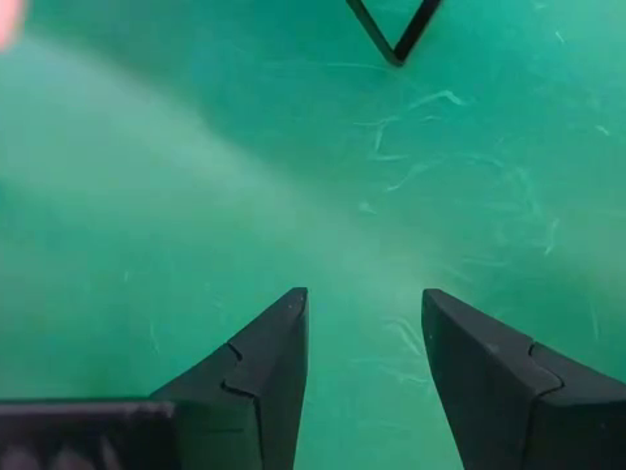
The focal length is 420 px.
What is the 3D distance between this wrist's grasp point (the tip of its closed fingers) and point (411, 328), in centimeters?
14.0

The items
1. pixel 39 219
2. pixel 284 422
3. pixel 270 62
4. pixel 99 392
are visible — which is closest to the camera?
pixel 284 422

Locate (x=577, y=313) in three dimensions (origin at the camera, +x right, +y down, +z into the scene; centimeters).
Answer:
(13.0, 3.9, 20.0)

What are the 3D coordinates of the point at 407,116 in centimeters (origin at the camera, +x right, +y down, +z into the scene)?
(5.7, -7.1, 25.2)

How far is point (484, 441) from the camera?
2.91 inches

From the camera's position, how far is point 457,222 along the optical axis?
232 mm

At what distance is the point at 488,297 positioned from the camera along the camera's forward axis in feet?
0.722

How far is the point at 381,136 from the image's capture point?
25.9cm

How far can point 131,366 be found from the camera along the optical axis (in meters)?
0.340

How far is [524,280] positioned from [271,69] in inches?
8.58

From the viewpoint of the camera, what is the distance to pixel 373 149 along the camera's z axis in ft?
0.855

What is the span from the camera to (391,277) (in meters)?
0.247

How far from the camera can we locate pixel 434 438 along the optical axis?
225 millimetres

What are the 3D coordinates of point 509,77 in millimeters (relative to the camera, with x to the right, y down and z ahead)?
(108, -86, 226)

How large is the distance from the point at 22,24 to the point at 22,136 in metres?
0.129

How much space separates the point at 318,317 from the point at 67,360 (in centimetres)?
25.1

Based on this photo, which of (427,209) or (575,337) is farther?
(427,209)

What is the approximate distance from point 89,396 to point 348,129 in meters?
0.303

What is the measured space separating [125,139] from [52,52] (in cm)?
15.7

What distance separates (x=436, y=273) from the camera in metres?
0.234

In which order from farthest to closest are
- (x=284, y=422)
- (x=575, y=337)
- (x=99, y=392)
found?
1. (x=99, y=392)
2. (x=575, y=337)
3. (x=284, y=422)

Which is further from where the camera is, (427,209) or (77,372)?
(77,372)

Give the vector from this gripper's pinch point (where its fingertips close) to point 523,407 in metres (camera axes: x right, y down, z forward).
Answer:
(0.015, 0.008, -0.046)

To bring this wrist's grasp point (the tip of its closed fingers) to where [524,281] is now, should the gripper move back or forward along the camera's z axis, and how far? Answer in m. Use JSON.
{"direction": "forward", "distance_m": 0.104}

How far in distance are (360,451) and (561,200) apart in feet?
0.582

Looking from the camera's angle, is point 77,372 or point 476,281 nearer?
point 476,281

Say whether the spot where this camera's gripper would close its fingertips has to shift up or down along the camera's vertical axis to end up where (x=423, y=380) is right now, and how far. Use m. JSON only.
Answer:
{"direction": "down", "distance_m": 0.062}
